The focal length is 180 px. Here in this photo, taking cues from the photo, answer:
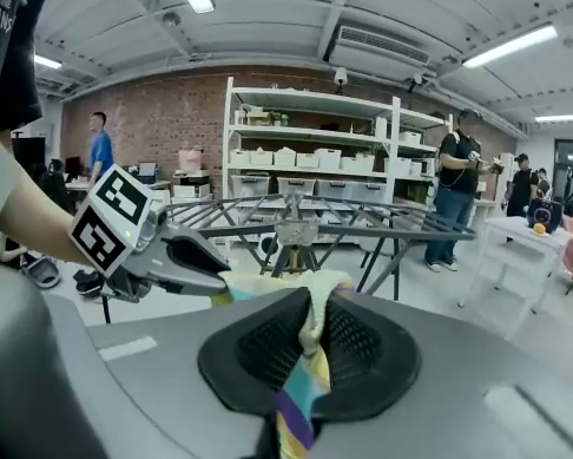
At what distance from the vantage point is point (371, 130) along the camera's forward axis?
218.7 cm

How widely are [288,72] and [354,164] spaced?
1.715 metres

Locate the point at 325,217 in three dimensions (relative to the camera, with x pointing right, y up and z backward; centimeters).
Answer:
(45.3, 13.1, -201.4)

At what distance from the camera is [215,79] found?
203.9cm

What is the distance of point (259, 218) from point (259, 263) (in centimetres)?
114.3

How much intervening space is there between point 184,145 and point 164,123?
53.3cm

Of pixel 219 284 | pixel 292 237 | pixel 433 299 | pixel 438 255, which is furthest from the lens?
pixel 438 255

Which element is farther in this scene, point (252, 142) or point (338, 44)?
point (252, 142)

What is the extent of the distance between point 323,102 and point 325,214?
4.418 ft

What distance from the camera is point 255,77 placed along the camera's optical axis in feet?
6.652

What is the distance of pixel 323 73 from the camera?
1975 mm

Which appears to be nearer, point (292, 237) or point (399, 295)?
point (292, 237)

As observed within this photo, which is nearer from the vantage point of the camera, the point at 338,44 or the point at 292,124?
the point at 338,44

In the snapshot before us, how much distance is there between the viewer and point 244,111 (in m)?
1.712

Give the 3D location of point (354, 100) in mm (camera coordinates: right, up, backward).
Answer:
(733, 1439, -1585)

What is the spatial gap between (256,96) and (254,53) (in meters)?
0.927

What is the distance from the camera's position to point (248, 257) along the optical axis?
2044mm

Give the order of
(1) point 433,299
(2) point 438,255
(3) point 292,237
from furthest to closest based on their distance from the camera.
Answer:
(2) point 438,255
(1) point 433,299
(3) point 292,237

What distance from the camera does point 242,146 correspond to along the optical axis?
7.667 ft

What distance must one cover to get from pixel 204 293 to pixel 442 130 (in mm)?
3821

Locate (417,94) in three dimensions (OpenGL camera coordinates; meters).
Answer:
(2.164, 2.221, -1.960)

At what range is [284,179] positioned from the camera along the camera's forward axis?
6.052 ft

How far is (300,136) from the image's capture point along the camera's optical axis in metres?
2.026
